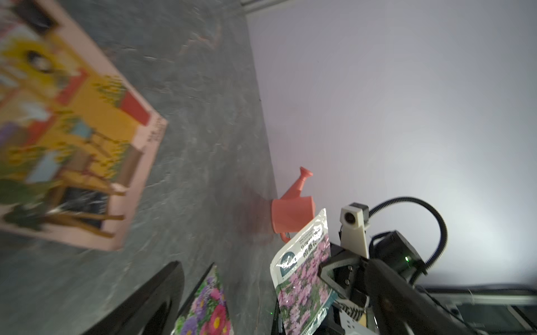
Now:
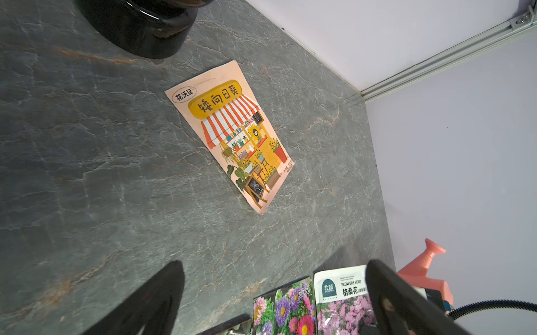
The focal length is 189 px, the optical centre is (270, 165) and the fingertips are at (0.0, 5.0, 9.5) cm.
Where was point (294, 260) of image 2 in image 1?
[193, 261]
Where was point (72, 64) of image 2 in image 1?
out of view
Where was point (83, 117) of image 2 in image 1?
out of view
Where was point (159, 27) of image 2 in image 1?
out of view
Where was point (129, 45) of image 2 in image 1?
out of view
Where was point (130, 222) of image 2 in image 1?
out of view
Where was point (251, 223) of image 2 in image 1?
[95, 273]
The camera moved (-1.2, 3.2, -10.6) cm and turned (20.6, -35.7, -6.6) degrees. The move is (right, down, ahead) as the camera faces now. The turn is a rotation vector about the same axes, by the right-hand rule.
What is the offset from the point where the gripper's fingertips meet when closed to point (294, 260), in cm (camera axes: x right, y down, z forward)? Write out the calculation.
In image 1: (193, 261)
Lens distortion: small
Without the rotation = (193, 261) rotated by (-20.6, 35.7, 6.6) degrees = (295, 353)
Shift in y = 353 − 260 = 93 px
Pixels from centre = 353 − 165 = 188 px
Depth = (focal length × move down − pixels from centre × move ahead) ÷ shift = (189 × 3.2 − 188 × (-10.6)) ÷ 93 = (604.8 − (-1992.8)) ÷ 93 = 2597.6 ÷ 93 = 27.9 cm
Right of the camera ≈ 3.6 cm
Down from the camera ≈ 13.3 cm
Offset = (right, down, depth) − fingertips = (3.6, 13.3, 27.9) − (0.0, 5.0, 9.5) = (3.6, 8.3, 18.4) cm
Is that point where the fingertips would close? no
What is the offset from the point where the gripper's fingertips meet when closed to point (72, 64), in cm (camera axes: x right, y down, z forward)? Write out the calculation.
In image 1: out of view, so can't triangulate
Depth by eye ≈ 15.1 cm
Right of the camera ≈ -15.9 cm
Down from the camera ≈ -7.6 cm
Offset = (right, down, depth) − fingertips = (-15.9, -7.6, 15.1) − (0.0, 5.0, 9.5) = (-15.9, -12.6, 5.6) cm
Is that point where the fingertips would close? no
